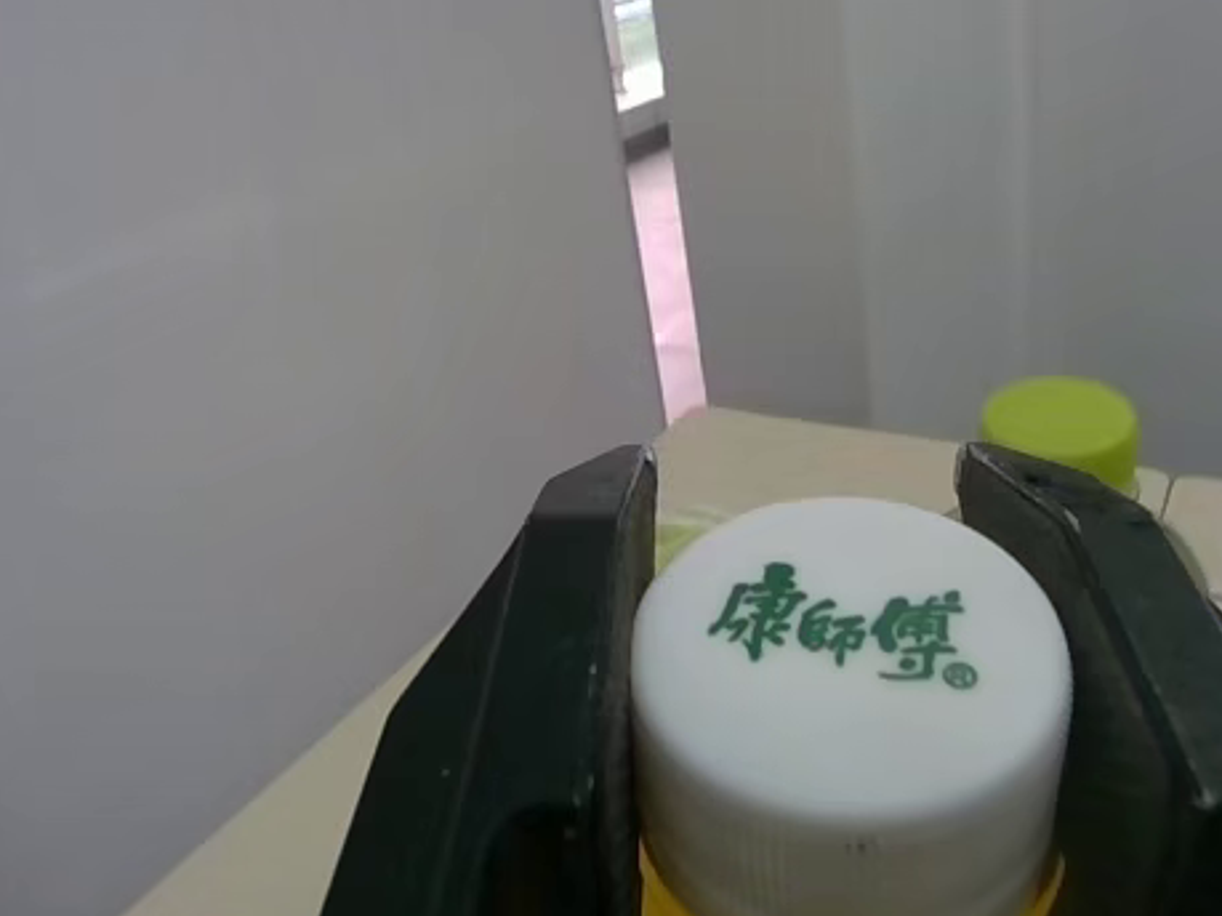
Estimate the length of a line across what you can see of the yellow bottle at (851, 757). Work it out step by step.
Real span ≈ 2.7 cm
Endpoints: (637, 757), (1060, 757)
Span in pixels = 1060 - 637 = 423 px
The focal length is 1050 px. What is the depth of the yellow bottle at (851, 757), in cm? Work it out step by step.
Distance from the camera = focal length × real span / span in pixels = 1050 × 2.7 / 423 = 6.7 cm
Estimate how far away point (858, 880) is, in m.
0.064
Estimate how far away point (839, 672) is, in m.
0.070
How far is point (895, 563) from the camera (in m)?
0.078
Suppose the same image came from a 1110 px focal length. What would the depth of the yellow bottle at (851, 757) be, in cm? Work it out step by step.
Distance from the camera = focal length × real span / span in pixels = 1110 × 2.7 / 423 = 7.1 cm
